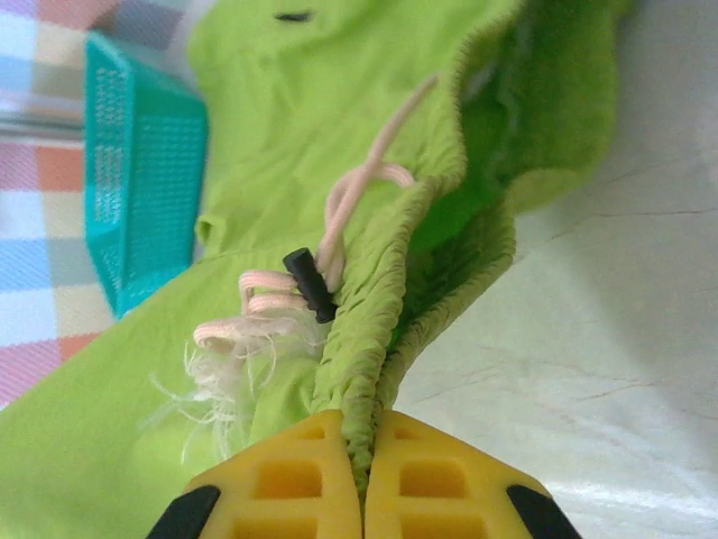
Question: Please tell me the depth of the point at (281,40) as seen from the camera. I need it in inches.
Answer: It's 15.7 inches away.

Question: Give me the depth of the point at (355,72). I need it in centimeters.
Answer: The depth is 33.8 centimeters.

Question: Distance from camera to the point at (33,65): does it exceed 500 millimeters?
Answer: yes

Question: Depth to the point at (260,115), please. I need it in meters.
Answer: Roughly 0.449 meters from the viewpoint.

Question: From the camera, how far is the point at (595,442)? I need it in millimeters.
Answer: Depth: 229 millimeters.

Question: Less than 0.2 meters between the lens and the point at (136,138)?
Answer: no

